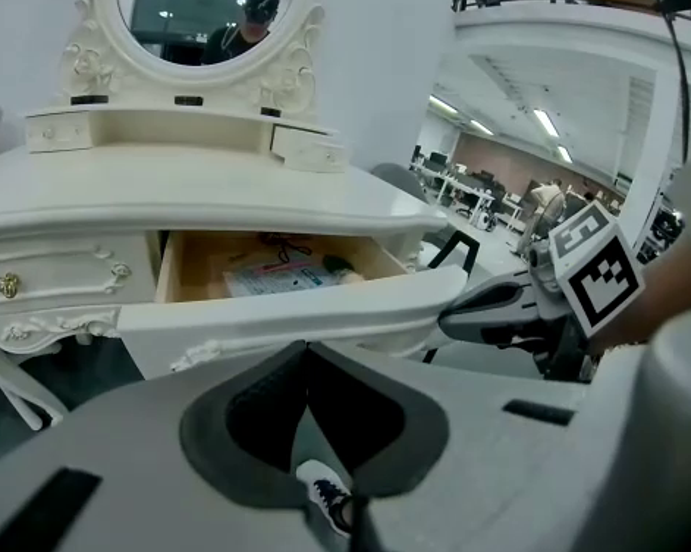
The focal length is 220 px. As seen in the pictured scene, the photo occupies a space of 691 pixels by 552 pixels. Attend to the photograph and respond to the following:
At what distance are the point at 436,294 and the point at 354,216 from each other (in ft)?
0.441

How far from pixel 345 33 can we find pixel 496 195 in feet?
20.873

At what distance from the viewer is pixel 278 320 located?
0.159 metres

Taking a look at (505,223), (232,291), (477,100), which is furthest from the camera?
(505,223)

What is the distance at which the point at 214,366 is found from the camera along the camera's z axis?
79 mm

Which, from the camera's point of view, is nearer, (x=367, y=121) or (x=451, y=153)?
(x=367, y=121)

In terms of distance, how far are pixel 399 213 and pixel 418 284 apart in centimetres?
13.1

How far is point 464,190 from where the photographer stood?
202.77 inches

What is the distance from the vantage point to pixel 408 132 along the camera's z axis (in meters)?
0.749

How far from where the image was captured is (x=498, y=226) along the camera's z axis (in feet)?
18.820

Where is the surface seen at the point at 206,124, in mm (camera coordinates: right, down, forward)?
(-283, -313, 331)

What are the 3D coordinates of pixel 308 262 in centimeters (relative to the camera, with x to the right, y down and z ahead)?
(-6.3, -2.4, 38.3)

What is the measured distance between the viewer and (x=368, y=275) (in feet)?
1.265

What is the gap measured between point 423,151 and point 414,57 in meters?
5.738

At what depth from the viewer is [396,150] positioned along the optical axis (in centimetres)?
77.5

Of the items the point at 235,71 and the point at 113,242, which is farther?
the point at 235,71

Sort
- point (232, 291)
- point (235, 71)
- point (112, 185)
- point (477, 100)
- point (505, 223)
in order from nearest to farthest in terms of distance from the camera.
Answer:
1. point (112, 185)
2. point (232, 291)
3. point (235, 71)
4. point (477, 100)
5. point (505, 223)

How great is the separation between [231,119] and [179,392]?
49.4 centimetres

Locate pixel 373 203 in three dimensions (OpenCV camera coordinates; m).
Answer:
(0.046, -0.113, 0.340)

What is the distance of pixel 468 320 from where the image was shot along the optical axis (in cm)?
21.7

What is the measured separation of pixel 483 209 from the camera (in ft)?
16.481

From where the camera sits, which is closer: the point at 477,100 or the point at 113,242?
the point at 113,242

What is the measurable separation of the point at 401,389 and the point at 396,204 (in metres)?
0.346
